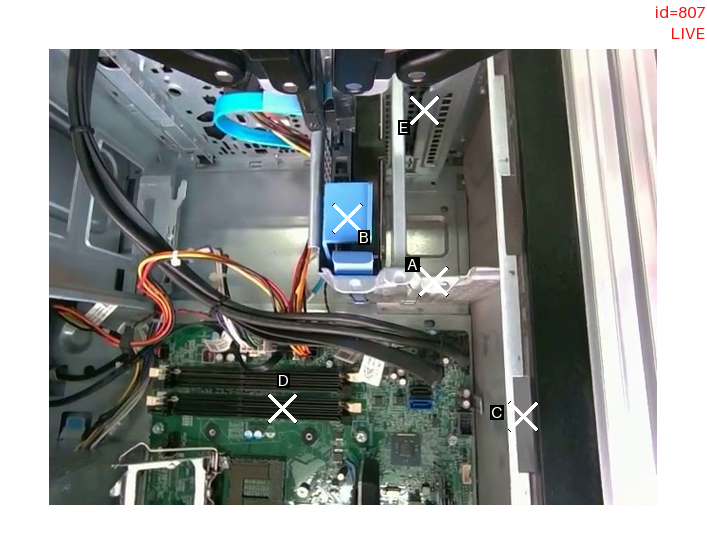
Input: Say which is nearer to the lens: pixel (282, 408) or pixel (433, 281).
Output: Pixel (433, 281).
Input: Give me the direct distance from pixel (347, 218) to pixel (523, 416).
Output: 100 millimetres.
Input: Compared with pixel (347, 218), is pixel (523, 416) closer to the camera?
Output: Yes.
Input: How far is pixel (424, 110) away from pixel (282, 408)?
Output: 228 millimetres.
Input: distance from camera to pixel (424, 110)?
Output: 230 millimetres.
